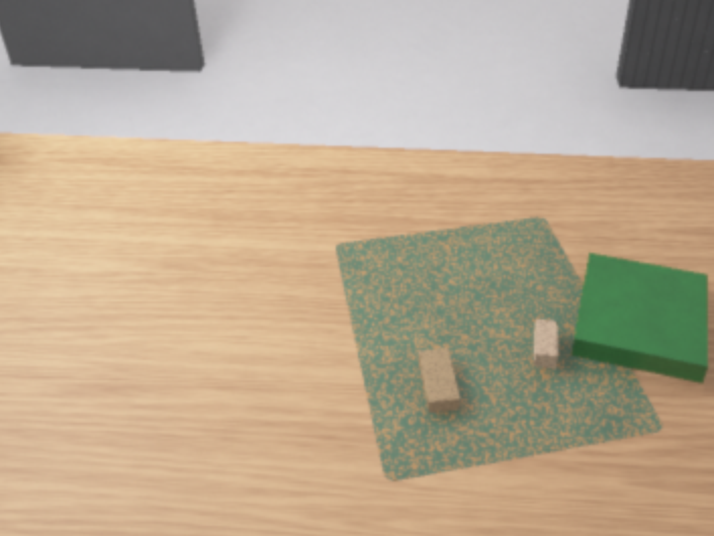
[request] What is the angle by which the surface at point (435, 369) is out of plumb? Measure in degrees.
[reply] 89
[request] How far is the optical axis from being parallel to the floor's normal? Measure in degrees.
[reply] 48
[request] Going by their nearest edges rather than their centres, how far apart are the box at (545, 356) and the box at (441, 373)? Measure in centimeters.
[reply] 8.9
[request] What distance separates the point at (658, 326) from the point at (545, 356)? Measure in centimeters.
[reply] 13.1
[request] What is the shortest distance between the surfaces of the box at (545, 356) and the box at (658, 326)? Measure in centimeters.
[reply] 1.7
